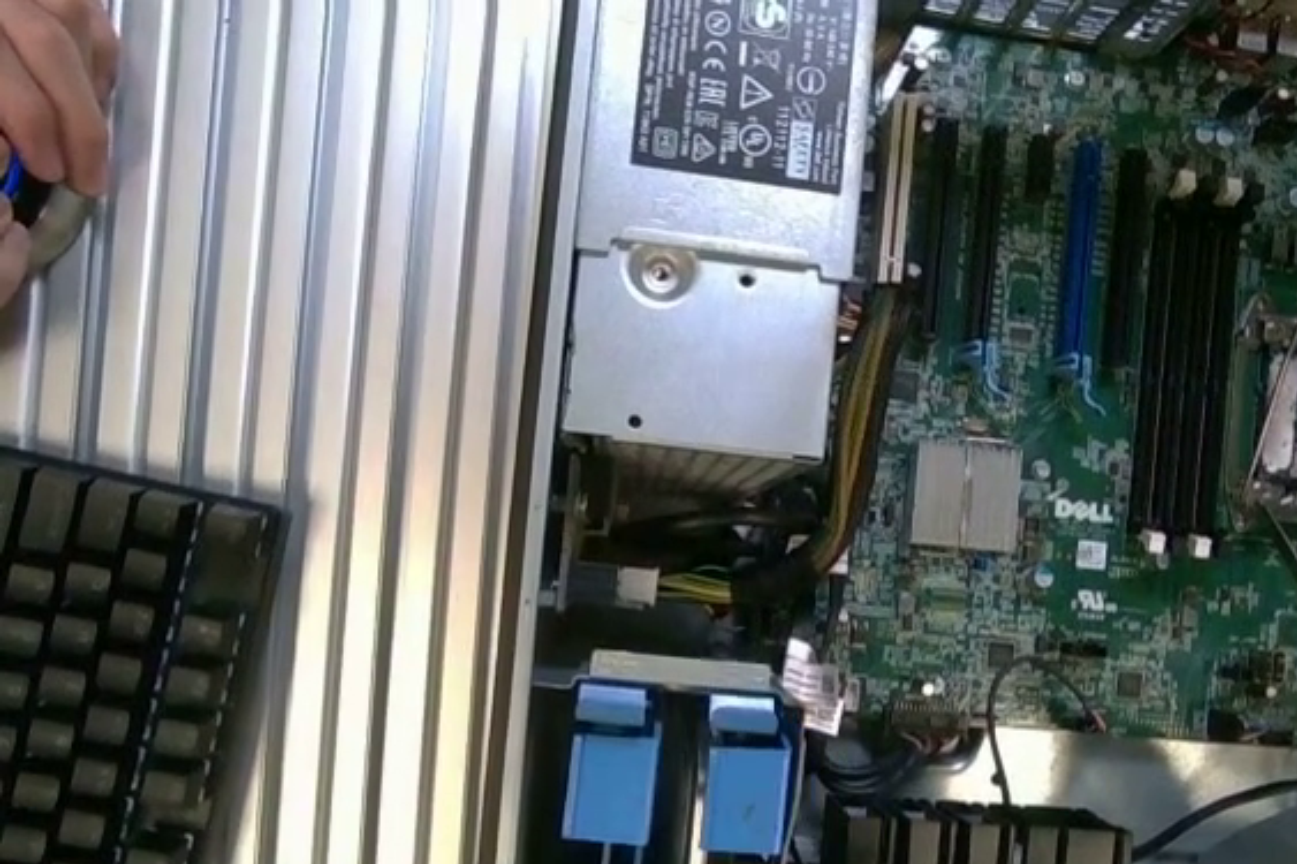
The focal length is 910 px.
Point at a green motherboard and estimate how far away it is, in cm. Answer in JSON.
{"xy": [1226, 643], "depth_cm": 38.2}
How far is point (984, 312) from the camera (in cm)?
35.8
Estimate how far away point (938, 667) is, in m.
0.367
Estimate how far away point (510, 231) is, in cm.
37.2
